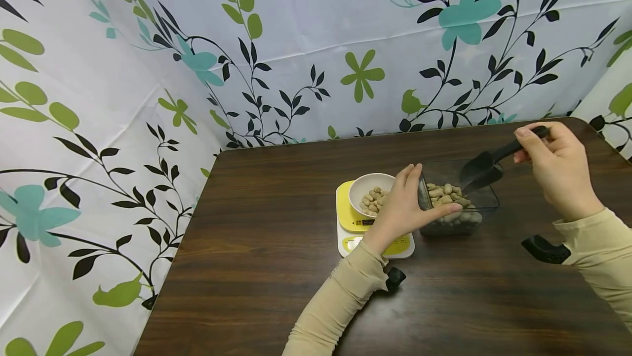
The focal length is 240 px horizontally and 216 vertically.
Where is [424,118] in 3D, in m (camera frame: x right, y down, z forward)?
(0.290, -0.182, 0.663)

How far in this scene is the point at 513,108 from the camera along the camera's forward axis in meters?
0.611

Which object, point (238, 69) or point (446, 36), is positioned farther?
point (238, 69)

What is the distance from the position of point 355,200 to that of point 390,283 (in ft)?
0.622

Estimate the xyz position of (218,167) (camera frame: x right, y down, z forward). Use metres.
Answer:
(-0.309, -0.034, 0.720)

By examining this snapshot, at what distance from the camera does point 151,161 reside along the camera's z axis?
1.686 feet

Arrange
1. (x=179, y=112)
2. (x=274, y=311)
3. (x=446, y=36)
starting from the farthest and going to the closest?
(x=179, y=112), (x=446, y=36), (x=274, y=311)

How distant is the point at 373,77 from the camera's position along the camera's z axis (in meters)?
0.564

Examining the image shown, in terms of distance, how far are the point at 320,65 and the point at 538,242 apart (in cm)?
52.7

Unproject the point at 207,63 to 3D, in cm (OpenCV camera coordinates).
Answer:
(-25.2, -28.5, 53.5)

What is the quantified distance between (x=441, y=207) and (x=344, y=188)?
23.7 cm

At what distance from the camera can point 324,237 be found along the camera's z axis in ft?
1.692

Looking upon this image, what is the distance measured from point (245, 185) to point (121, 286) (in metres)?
0.329

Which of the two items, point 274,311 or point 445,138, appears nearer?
point 274,311

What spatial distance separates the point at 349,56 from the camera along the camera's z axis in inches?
20.64

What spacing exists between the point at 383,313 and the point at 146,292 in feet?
1.522

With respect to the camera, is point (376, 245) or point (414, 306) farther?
point (414, 306)

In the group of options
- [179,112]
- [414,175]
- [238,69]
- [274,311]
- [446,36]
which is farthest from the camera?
[179,112]

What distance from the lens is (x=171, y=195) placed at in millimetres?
559

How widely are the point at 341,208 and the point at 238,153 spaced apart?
1.399 ft

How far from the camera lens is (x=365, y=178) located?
535 millimetres

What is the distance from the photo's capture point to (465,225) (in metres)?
0.438

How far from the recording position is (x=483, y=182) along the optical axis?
36.1 centimetres
